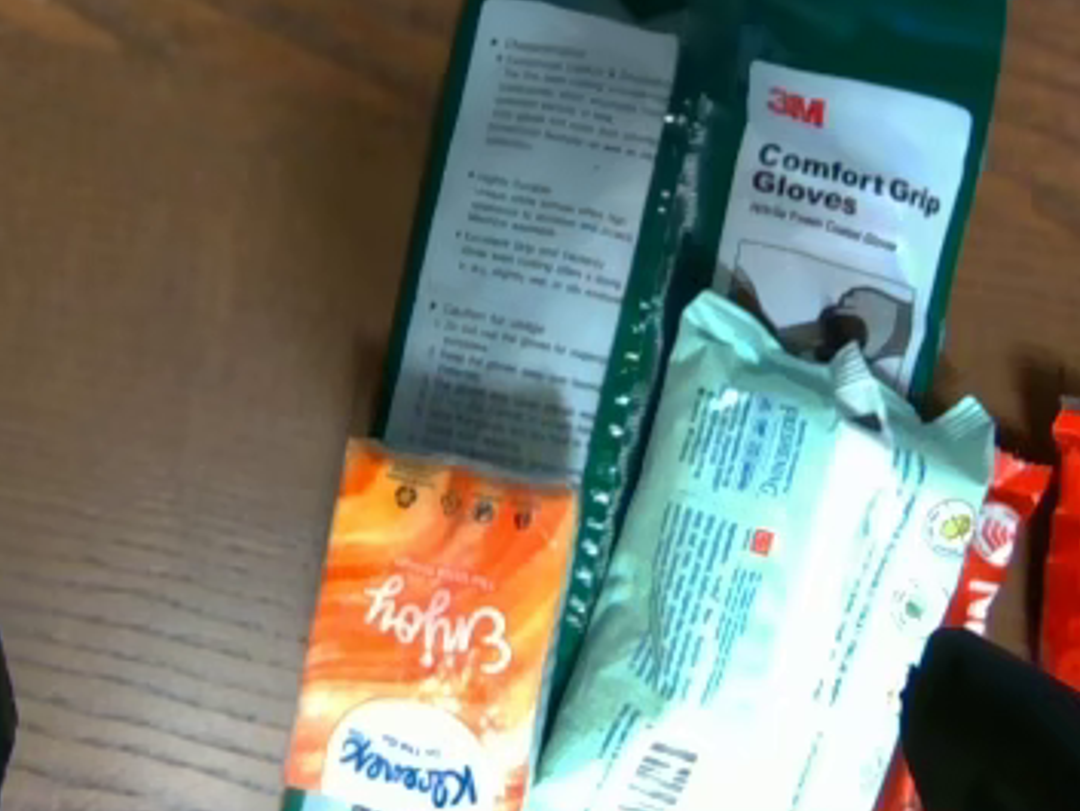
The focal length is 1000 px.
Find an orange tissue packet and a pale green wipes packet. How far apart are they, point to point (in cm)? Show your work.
Orange tissue packet: at (432, 631), depth ≈ 20.1 cm
Pale green wipes packet: at (806, 497), depth ≈ 21.1 cm
Difference in the image plane ≈ 8.3 cm
Depth difference = 21.1 − 20.1 = 1.0 cm
Straight-line distance = √(difference in the image plane² + depth difference²) = √(8.3² + 1.0²) = 8.4 cm
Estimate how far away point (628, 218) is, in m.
0.24
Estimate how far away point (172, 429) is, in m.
0.24
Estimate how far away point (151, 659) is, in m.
0.24
